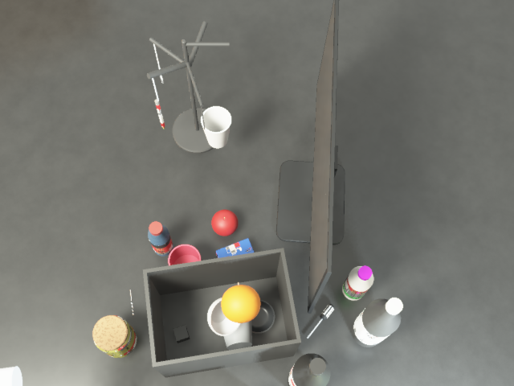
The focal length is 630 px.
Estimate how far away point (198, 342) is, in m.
1.475
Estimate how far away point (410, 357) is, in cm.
147.4
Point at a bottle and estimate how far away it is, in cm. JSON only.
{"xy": [309, 371], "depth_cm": 119.9}
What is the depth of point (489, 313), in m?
1.516
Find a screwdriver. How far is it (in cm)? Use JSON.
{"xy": [324, 316], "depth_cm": 149.0}
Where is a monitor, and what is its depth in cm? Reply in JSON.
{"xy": [301, 179], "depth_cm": 162.5}
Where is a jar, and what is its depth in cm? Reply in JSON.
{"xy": [114, 336], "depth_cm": 136.4}
